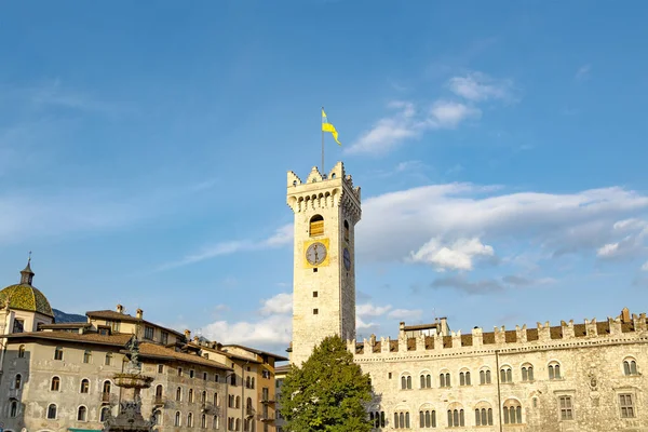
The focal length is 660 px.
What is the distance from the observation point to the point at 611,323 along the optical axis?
5347 centimetres

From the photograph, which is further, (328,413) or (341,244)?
(341,244)

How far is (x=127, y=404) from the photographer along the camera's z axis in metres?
32.2

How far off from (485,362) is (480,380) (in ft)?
5.40

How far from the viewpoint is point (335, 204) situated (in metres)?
70.1

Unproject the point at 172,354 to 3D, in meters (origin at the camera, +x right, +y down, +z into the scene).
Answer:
(-13.55, 12.39, 59.16)

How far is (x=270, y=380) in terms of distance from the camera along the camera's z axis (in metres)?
73.8

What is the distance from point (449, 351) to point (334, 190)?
69.3 ft

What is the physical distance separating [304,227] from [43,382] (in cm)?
2981

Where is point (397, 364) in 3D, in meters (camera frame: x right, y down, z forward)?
(6.84, 13.73, 61.28)

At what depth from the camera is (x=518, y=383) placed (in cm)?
5594

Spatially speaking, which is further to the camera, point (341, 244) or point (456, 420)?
point (341, 244)

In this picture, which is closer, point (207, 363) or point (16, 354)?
point (16, 354)

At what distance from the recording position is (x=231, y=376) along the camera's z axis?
6669 cm

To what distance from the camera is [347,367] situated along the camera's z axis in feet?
175

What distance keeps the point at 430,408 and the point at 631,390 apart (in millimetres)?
16496

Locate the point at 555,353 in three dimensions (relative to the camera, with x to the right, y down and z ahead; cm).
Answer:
(1928, 1146, 5516)

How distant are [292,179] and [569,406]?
36.7 metres

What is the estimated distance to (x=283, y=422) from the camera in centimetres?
7706

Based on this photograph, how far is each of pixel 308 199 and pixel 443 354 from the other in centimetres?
2246

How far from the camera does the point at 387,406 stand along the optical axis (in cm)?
6034
